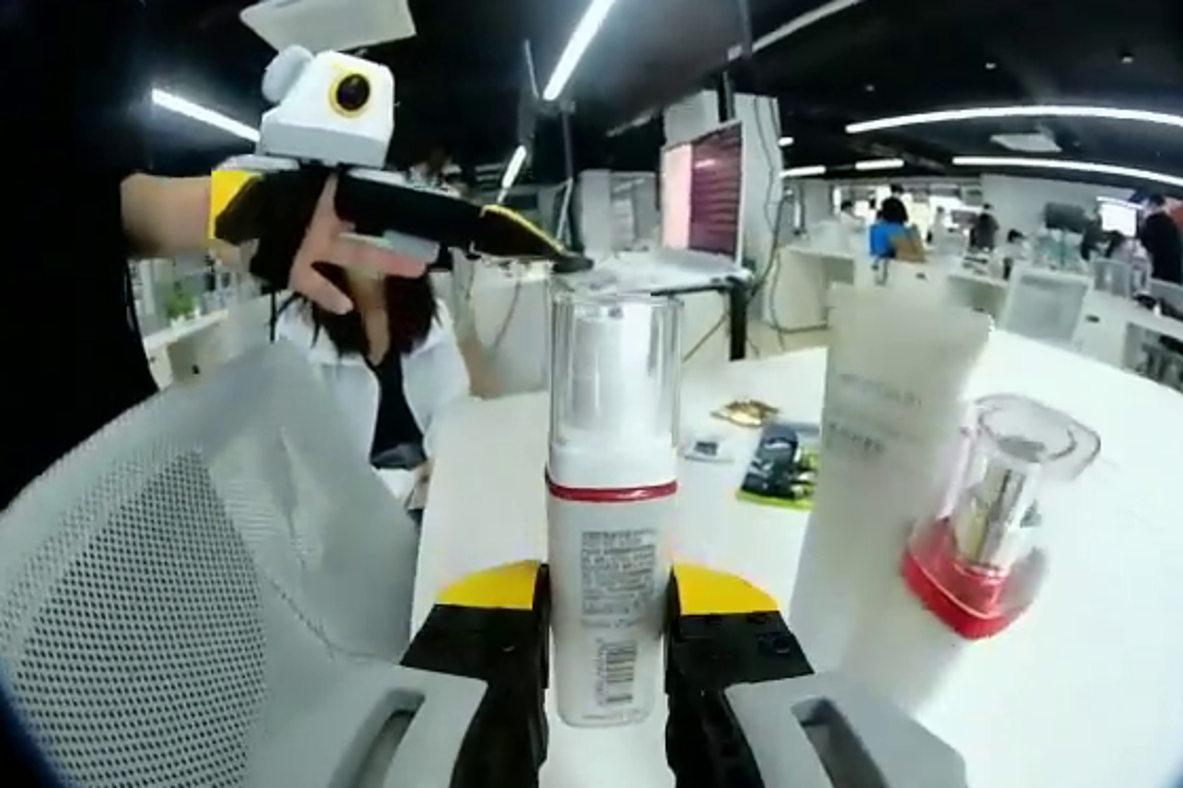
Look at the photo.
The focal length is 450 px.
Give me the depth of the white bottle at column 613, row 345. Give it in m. It's roughly 0.085 m from the lens.
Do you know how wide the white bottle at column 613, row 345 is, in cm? I'd estimate 2.6 cm.
